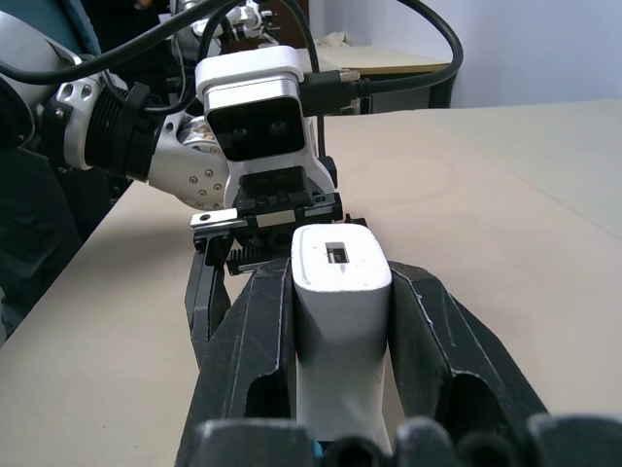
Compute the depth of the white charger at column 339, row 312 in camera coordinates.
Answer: 0.081 m
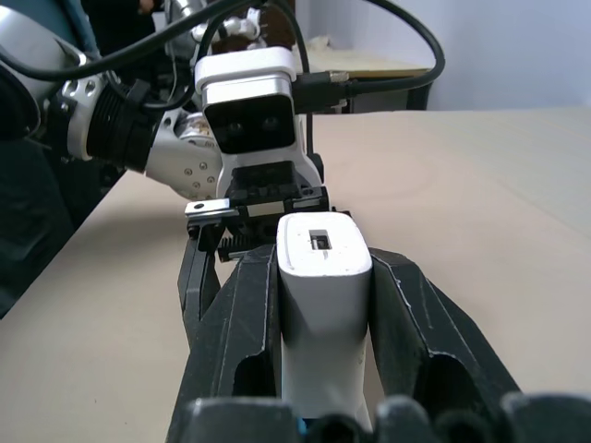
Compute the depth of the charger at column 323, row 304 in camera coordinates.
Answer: 0.082 m
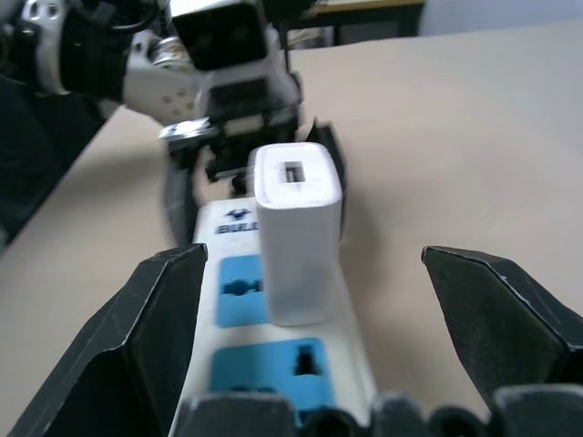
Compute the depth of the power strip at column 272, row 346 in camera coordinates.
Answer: 0.110 m
